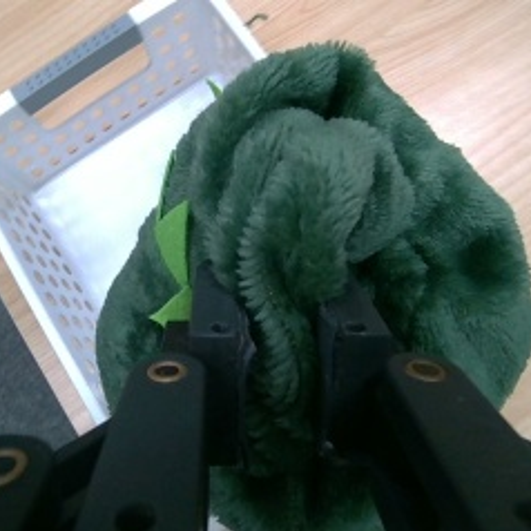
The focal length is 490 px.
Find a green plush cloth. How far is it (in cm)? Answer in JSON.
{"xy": [324, 186], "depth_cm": 7.9}
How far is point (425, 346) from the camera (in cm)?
9.7
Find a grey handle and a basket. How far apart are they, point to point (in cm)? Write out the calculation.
Grey handle: at (119, 39), depth ≈ 27.0 cm
Basket: at (63, 181), depth ≈ 33.2 cm
Offset across the image ≈ 8.6 cm
Depth offset = 33.2 - 27.0 = 6.2 cm
Total distance = √(offset across the image² + depth offset²) = √(8.6² + 6.2²) = 10.6 cm
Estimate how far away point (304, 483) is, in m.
0.086
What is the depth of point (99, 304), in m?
0.311
